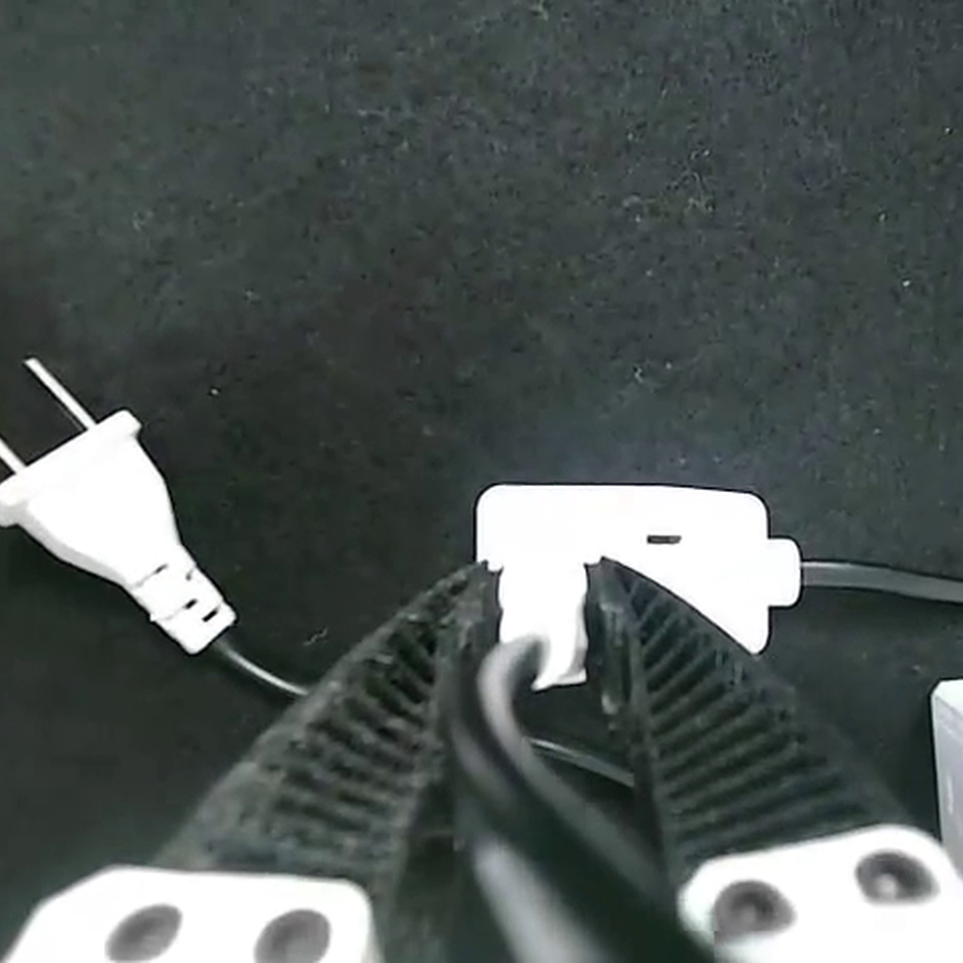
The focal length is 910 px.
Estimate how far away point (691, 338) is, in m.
0.176
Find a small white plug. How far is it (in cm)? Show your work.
Location: (93, 502)
Edges: (73, 565), (147, 455)
Span in the image = √((147 - 73)² + (565 - 455)²) = 133 px
Physical span ≈ 2.0 cm
Depth = focal length × physical span / span in the image = 910 × 2.0 / 133 = 13.7 cm
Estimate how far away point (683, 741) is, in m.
0.097
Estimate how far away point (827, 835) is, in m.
0.085
